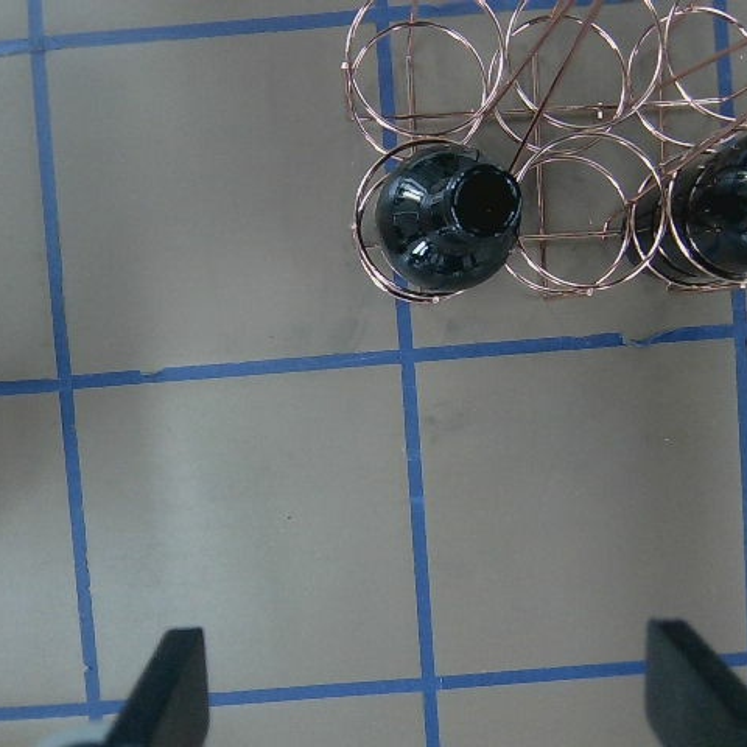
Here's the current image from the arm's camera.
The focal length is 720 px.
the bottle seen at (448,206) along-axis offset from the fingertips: 11.2 centimeters
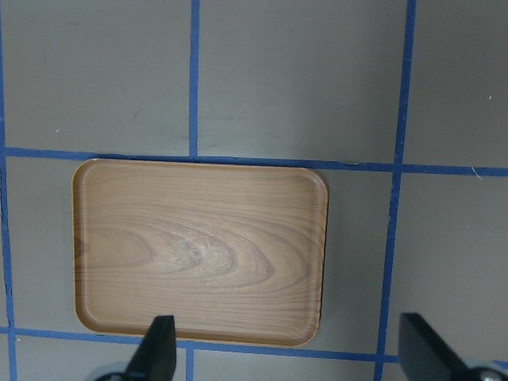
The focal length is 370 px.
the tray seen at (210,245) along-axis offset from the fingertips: 29.7 centimeters
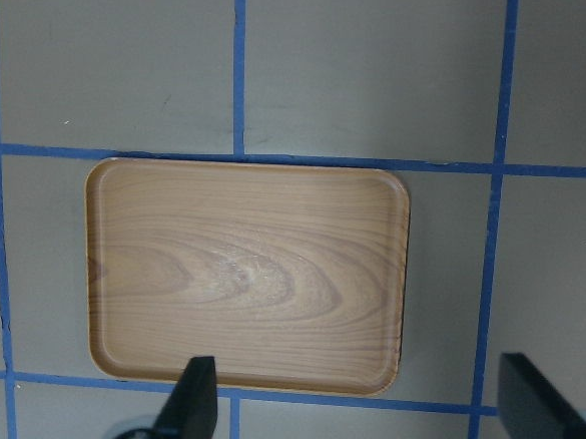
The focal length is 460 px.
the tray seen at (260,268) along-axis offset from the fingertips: 29.5 centimeters
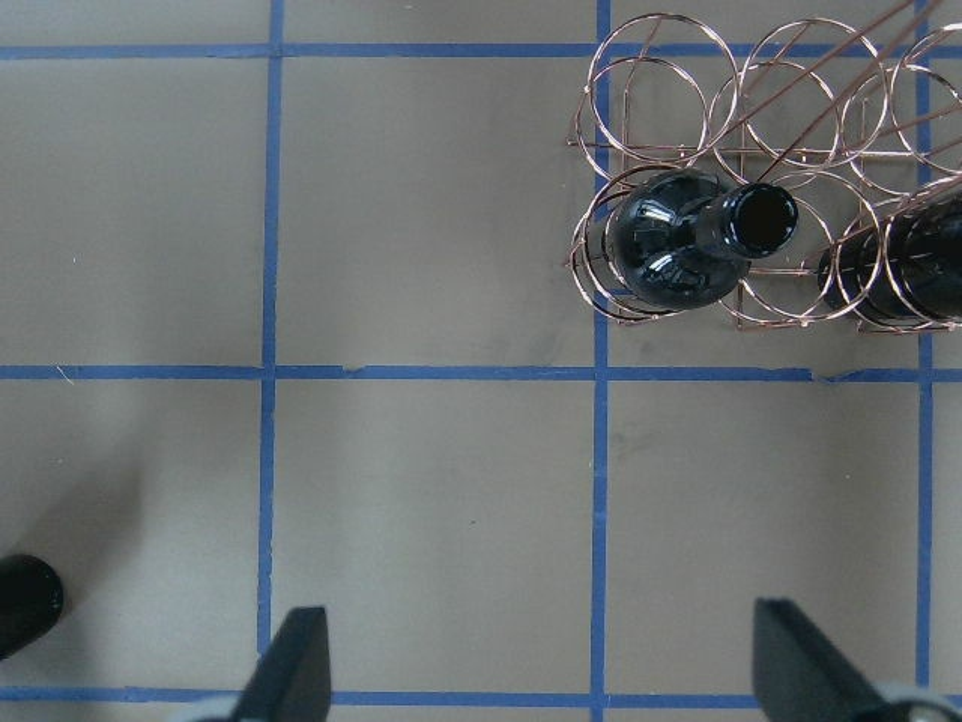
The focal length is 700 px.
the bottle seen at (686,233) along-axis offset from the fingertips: 17.3 centimeters
